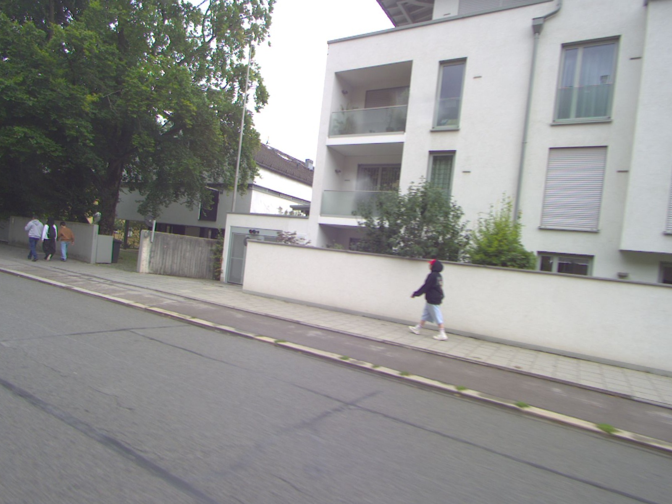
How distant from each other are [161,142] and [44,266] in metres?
7.29

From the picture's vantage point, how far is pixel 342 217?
15370 mm

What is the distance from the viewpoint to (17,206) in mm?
24762

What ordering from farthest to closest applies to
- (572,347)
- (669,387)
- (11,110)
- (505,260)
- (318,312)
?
(11,110), (318,312), (505,260), (572,347), (669,387)

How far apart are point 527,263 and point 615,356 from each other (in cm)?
240

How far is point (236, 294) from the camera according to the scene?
12445mm

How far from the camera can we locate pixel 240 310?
9.91 metres

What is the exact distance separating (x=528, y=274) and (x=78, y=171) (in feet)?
63.9

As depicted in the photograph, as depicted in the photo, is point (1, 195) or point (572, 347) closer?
point (572, 347)

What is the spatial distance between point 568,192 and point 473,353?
262 inches

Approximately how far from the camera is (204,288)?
12886 millimetres

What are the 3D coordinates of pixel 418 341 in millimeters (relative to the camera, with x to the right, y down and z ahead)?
(1669, 1732, 8326)

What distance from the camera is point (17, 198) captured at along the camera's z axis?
24.7m

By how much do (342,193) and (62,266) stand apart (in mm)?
10918

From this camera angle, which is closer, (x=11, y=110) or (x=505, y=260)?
(x=505, y=260)

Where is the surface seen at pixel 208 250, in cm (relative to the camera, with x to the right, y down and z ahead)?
(-562, -5, 1825)

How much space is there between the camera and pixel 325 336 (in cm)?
821

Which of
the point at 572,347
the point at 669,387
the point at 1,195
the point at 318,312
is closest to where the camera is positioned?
the point at 669,387

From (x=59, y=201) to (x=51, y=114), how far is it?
15.9 ft

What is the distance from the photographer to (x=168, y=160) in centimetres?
1825

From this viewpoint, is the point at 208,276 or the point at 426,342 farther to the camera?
the point at 208,276

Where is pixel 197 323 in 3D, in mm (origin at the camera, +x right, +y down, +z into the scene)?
(-2796, 1383, 8291)

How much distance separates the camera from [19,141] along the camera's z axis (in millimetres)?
14813
